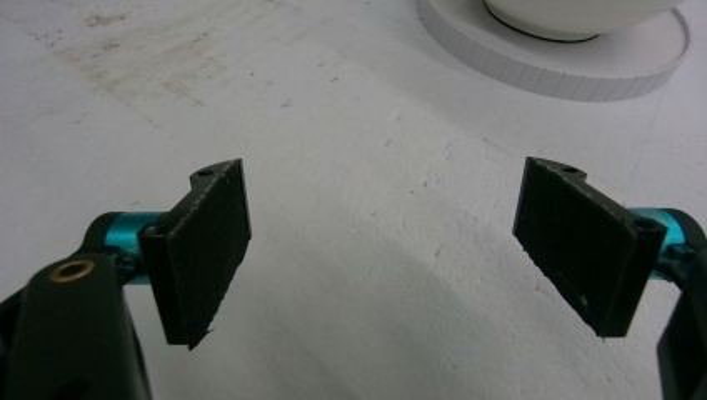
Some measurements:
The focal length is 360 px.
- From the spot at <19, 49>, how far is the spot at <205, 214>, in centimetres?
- 20.2cm
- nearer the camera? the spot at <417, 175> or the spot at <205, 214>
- The spot at <205, 214>
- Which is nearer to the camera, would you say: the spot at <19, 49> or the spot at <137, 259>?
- The spot at <137, 259>
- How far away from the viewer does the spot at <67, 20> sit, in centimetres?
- 21.3cm
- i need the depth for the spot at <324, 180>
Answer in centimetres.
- 15.3cm
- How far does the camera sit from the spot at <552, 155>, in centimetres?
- 16.9cm
